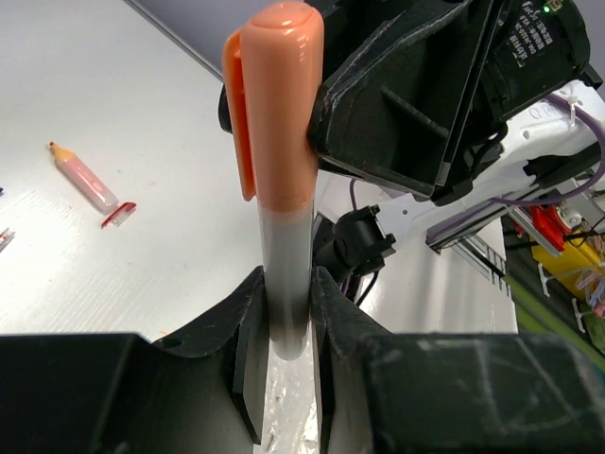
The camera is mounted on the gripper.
[request] Depth ordering question: the point at <483, 16> in front of the point at <11, 134> relative to the camera?
[reply] Yes.
[request] Depth ordering question: the point at <572, 261> in front of the point at <110, 32> relative to the camera?
[reply] No.
[request] Depth ordering question: the point at <145, 295> in front of the point at <549, 284> relative to the camera?
[reply] Yes.
[request] How far is it from the point at <549, 284> over to the point at <483, 16>?
[reply] 3902 millimetres.
[request] From the camera's point of view, is the point at <557, 40> more than 110 millimetres away?
[reply] Yes.
[request] How far does the point at <11, 134> sit from the point at <557, 40>?
[reply] 519 millimetres.
[request] Please determine how far apart the point at <145, 295> and the point at <572, 261> are.
[reply] 3839 millimetres.
